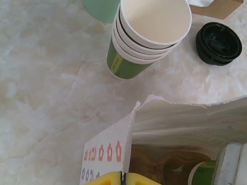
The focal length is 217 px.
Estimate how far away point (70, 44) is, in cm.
38.1
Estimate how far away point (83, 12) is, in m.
0.402
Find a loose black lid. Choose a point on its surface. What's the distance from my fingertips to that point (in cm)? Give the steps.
Where the fingertips would meet: at (123, 184), depth ≈ 9.4 cm
Loose black lid: at (218, 43), depth ≈ 43.7 cm
Ahead = object depth - fingertip depth = 43.7 - 9.4 = 34.3 cm
Right of the fingertips ≈ 19.6 cm
Down from the fingertips ≈ -15.9 cm
Total distance = √(ahead² + right² + down²) = √(34.3² + 19.6² + (-15.9)²) = 42.6 cm
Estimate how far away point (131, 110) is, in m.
0.380
